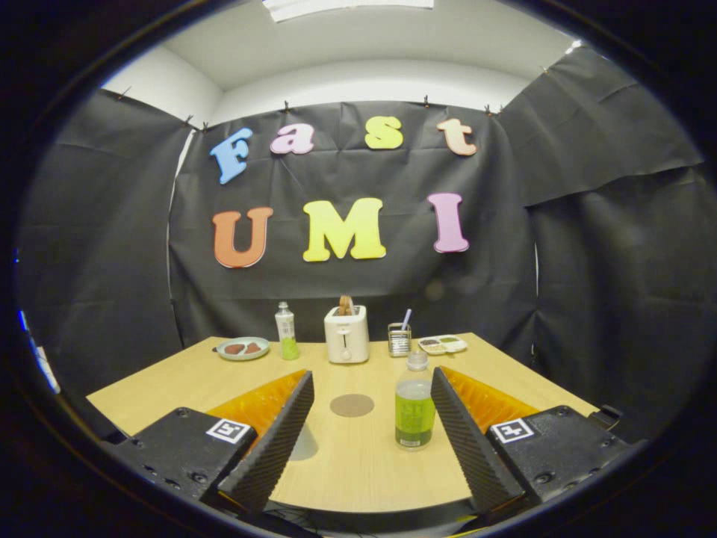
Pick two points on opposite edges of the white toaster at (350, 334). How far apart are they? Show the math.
Actual span: about 12.0 cm
Edge pixels: (325, 336), (367, 333)
Span in the image = sqrt((367 - 325)^2 + (336 - 333)^2) = 42 px
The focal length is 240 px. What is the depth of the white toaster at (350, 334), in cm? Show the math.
Depth = focal length * actual span / span in the image = 240 * 12.0 / 42 = 68.6 cm
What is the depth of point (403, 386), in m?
0.277
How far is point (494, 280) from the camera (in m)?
0.991
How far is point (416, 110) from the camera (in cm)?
104.1
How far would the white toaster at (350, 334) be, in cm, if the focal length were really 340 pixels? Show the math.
Depth = focal length * actual span / span in the image = 340 * 12.0 / 42 = 97.1 cm
